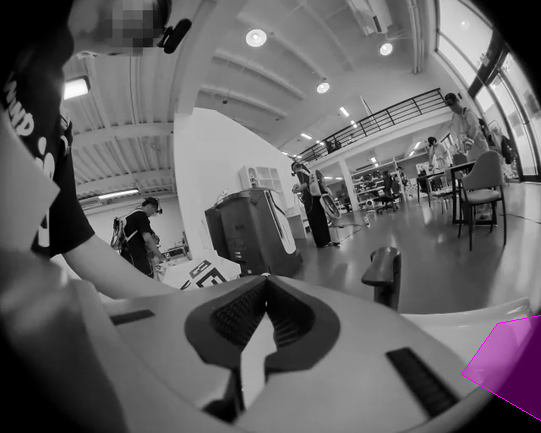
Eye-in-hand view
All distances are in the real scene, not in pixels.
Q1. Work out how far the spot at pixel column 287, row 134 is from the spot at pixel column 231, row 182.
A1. My estimate is 19.6 ft.

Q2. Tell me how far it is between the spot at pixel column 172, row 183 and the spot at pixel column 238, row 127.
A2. Around 8.3 ft, point to point.

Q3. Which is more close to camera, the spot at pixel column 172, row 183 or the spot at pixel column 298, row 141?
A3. That's the spot at pixel column 172, row 183.

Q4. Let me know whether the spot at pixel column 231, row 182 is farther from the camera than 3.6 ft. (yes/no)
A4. yes

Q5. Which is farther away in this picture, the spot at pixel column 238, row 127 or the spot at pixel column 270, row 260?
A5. The spot at pixel column 238, row 127 is further.

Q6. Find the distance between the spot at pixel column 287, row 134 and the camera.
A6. The camera is 21.8 ft from the spot at pixel column 287, row 134.

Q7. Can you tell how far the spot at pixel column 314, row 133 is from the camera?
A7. Somewhere near 22.6 ft.

